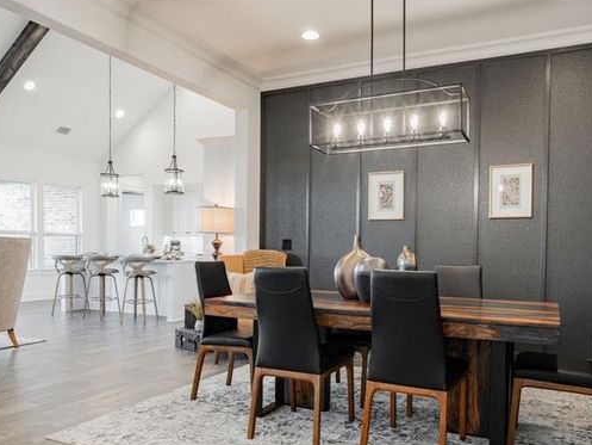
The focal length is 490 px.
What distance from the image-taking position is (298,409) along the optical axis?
127 inches

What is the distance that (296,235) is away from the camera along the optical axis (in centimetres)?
574

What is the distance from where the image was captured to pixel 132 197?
412 inches

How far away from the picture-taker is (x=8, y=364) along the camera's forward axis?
14.7ft

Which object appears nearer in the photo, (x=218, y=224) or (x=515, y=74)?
(x=515, y=74)

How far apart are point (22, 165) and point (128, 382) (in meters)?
6.94

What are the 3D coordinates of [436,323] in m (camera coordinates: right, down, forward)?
(0.68, 0.49, 2.28)

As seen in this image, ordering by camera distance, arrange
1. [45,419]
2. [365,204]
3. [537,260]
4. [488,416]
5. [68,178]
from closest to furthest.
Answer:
[488,416] < [45,419] < [537,260] < [365,204] < [68,178]

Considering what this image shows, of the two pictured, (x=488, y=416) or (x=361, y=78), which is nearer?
(x=488, y=416)

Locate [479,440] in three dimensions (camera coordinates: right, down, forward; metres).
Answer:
(1.05, 1.25, 2.65)

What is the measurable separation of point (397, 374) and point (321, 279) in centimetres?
311

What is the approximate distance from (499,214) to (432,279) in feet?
8.59

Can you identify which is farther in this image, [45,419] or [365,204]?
[365,204]

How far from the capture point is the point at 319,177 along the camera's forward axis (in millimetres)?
5608

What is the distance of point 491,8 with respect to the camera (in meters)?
4.00

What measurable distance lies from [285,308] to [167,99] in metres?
8.01

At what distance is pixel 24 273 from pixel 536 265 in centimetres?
491

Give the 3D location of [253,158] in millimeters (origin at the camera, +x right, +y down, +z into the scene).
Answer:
(-485, -738, 5916)

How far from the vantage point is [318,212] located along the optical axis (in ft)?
18.3

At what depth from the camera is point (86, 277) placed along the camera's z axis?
8.49 metres

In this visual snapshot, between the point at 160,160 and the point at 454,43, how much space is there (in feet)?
21.4

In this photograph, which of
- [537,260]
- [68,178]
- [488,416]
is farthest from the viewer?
[68,178]

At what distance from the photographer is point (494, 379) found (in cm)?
242
